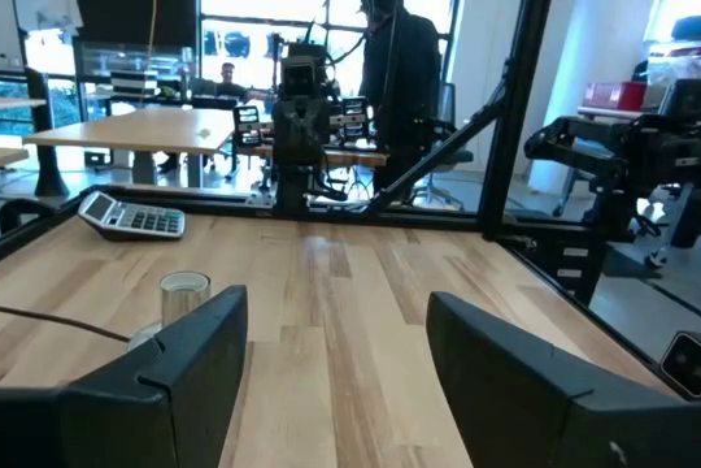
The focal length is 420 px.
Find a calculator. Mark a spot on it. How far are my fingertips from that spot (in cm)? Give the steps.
Where the fingertips would meet: pixel (339, 311), depth ≈ 11.0 cm
Calculator: pixel (125, 221), depth ≈ 55.5 cm
Forward = object depth − fingertip depth = 55.5 − 11.0 = 44.5 cm
Right of the fingertips ≈ -24.2 cm
Down from the fingertips ≈ -4.1 cm
Straight-line distance = √(forward² + right² + down²) = √(44.5² + (-24.2)² + (-4.1)²) = 50.8 cm
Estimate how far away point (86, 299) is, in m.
0.401
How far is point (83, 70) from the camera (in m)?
3.091
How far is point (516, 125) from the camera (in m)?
0.647
